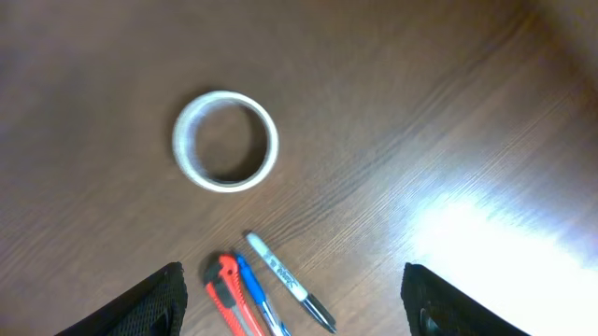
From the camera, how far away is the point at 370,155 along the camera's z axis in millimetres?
313

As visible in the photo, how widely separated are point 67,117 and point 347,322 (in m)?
0.352

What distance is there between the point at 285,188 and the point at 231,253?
0.087 meters

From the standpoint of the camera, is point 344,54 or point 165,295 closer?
point 165,295

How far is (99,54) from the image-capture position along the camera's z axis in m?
0.291

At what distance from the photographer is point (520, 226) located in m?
0.328

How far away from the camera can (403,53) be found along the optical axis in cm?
30.9

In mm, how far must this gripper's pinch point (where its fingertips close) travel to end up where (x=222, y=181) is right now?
222

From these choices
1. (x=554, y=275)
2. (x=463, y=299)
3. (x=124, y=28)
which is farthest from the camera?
(x=554, y=275)

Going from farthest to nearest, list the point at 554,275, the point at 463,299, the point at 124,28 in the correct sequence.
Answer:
the point at 554,275 > the point at 124,28 > the point at 463,299

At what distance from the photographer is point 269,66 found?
0.302m

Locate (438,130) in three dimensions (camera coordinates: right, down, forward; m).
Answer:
(0.149, -0.038, 0.316)

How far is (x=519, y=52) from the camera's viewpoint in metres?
0.317

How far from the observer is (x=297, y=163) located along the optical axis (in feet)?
1.014

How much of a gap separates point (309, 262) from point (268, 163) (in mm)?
114

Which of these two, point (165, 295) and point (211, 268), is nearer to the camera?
point (165, 295)

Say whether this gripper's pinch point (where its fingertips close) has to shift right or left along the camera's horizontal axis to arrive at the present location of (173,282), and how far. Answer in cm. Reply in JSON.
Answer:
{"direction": "left", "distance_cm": 3.5}

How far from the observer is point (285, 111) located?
30.5cm

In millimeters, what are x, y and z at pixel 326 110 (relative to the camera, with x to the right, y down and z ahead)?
(31, -57, 308)

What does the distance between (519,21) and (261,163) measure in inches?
12.11

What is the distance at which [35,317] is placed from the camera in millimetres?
302

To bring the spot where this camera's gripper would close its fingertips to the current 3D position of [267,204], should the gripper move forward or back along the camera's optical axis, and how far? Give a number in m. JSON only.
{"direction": "forward", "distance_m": 0.215}

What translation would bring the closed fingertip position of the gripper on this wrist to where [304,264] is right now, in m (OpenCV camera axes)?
(0.008, 0.067, 0.221)

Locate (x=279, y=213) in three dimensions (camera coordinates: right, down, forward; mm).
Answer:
(-17, 48, 311)

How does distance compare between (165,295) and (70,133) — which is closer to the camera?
(165,295)

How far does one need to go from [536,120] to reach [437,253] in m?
0.178

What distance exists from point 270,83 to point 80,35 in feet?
0.615
